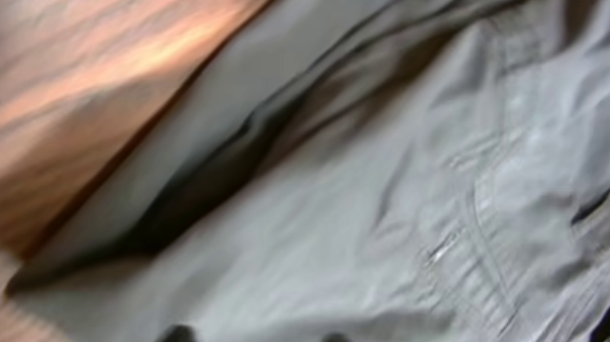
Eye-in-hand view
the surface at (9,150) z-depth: 11.9 cm
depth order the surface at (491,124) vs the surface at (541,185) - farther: the surface at (541,185)
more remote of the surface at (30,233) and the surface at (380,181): the surface at (380,181)
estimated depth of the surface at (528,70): 22.2 cm
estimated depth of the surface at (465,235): 25.6 cm
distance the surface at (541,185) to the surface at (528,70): 8.7 cm
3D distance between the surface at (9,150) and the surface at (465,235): 21.3 cm
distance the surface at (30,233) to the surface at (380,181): 12.9 cm
